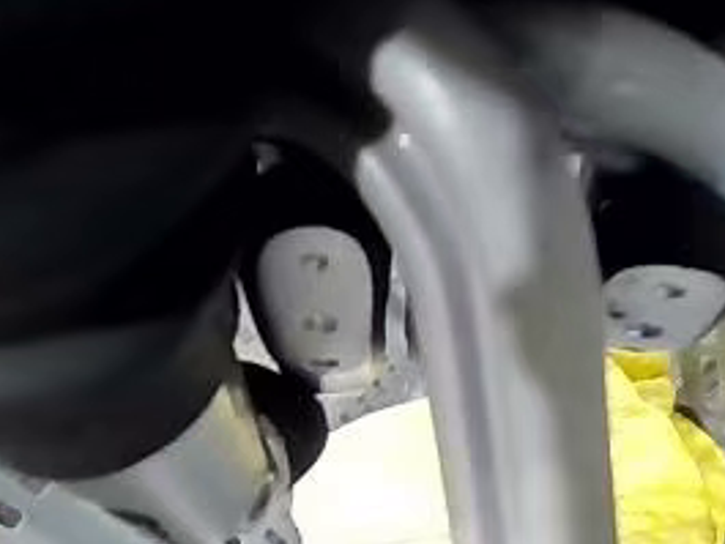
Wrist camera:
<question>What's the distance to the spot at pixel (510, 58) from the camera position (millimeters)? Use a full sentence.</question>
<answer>From where the picture was taken, the spot at pixel (510, 58) is about 61 mm away.</answer>
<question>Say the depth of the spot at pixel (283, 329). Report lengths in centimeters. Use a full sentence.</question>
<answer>In camera coordinates, the spot at pixel (283, 329) has a depth of 9.6 cm.</answer>
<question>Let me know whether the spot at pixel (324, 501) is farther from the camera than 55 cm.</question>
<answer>No.</answer>
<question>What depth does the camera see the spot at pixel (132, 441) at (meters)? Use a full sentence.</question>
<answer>In camera coordinates, the spot at pixel (132, 441) has a depth of 0.079 m.</answer>
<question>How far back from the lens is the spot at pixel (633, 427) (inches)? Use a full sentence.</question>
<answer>The spot at pixel (633, 427) sits 11.6 in from the camera.</answer>
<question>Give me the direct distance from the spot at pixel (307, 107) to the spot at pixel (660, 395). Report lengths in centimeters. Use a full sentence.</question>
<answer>The Euclidean distance from the spot at pixel (307, 107) to the spot at pixel (660, 395) measures 27.2 cm.</answer>
